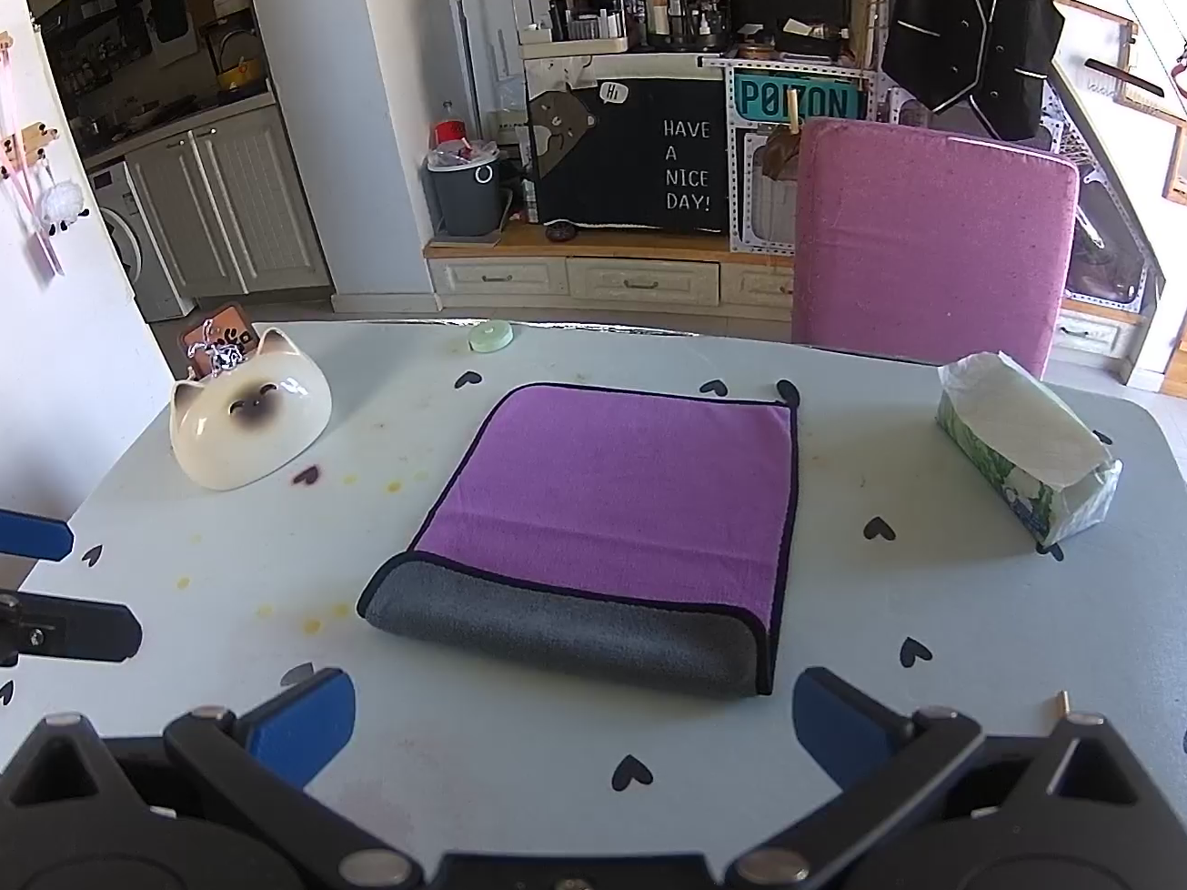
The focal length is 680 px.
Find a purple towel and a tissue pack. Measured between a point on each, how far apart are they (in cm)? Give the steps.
Purple towel: at (602, 533), depth: about 53.9 cm
Tissue pack: at (1011, 427), depth: about 48.1 cm
Offset in the image plane: about 35.4 cm
Depth offset = 53.9 - 48.1 = 5.8 cm
Straight-line distance = sqrt(offset in the image plane^2 + depth offset^2) = sqrt(35.4^2 + 5.8^2) = 35.9 cm
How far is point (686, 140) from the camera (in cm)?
174.4
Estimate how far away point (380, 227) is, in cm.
214.6
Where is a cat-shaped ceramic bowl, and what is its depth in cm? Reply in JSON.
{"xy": [244, 422], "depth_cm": 59.3}
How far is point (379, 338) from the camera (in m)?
0.802
